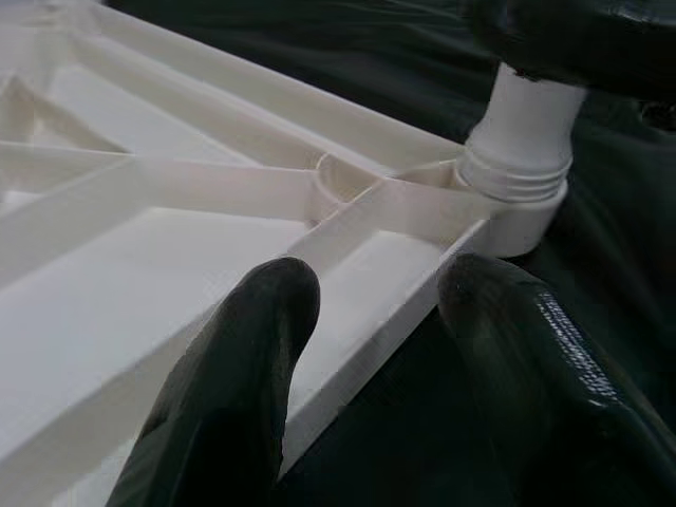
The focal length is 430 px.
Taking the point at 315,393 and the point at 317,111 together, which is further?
the point at 317,111

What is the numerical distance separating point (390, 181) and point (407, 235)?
0.093 ft

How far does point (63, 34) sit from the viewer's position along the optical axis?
35.7 centimetres

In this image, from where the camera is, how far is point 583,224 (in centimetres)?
22.6

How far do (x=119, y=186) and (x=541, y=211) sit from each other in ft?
0.653

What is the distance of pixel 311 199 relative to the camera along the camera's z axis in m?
0.210

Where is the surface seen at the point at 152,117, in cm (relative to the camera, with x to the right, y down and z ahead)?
(-12.9, -9.2, 29.3)

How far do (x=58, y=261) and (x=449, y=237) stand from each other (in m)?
0.176

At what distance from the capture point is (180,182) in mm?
214

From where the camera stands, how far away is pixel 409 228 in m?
0.209

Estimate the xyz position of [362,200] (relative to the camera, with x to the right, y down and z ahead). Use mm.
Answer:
(10, -23, 194)

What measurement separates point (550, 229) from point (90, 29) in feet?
1.291

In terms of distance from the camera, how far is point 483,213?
198mm

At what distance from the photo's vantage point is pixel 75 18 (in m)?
0.370

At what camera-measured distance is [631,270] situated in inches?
7.95

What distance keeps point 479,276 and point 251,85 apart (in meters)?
0.244

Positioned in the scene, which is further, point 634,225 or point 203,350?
point 634,225

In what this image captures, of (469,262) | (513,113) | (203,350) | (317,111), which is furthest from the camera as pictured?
(317,111)

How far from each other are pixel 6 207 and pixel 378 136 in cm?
18.6

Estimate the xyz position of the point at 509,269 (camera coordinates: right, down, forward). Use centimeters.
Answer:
(3.1, 0.3, 8.0)

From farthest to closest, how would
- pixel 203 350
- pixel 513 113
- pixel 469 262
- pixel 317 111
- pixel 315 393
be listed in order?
1. pixel 317 111
2. pixel 513 113
3. pixel 315 393
4. pixel 469 262
5. pixel 203 350

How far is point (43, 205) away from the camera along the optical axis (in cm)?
18.1

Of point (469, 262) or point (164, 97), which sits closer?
point (469, 262)
